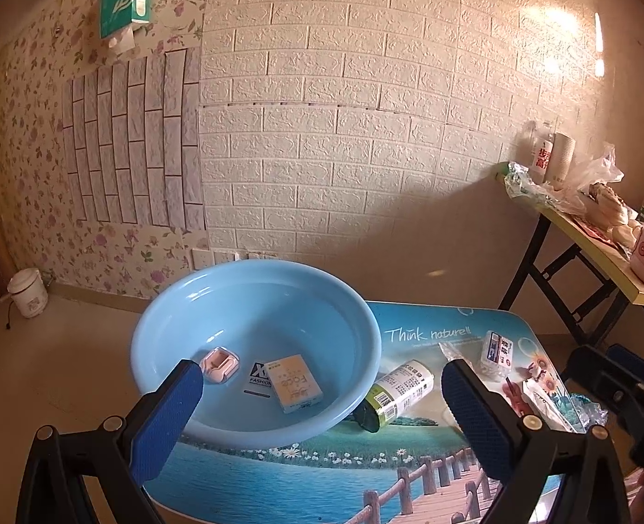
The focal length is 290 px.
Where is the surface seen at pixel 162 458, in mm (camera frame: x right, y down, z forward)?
(-51, 61, 64)

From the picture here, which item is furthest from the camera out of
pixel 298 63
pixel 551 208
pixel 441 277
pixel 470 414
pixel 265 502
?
pixel 441 277

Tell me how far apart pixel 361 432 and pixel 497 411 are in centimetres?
24.6

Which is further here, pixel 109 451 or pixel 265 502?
pixel 265 502

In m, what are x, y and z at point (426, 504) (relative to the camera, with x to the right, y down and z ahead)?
(0.104, 0.235, 0.191)

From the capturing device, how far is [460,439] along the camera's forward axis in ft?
0.84

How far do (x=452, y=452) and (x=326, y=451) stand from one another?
14.3cm

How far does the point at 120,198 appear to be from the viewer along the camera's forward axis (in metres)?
0.82

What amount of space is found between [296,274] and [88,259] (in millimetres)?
1184

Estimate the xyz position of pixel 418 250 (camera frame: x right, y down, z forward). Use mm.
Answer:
(310, -38, 882)

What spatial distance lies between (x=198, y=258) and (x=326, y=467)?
864 mm

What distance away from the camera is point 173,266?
96.7 centimetres

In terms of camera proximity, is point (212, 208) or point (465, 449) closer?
point (465, 449)

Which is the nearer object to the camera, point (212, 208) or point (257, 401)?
point (257, 401)

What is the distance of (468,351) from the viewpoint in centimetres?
38.1

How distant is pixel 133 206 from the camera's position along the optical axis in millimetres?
839

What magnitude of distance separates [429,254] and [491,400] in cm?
86.8

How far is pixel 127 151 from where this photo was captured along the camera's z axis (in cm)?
73.1

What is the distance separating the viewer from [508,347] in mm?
355

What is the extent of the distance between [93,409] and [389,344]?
42.95 inches

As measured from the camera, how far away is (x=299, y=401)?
10.85 inches

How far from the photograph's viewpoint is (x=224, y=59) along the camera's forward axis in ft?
1.96

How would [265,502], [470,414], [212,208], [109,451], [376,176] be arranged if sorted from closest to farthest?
[109,451] < [470,414] < [265,502] < [376,176] < [212,208]
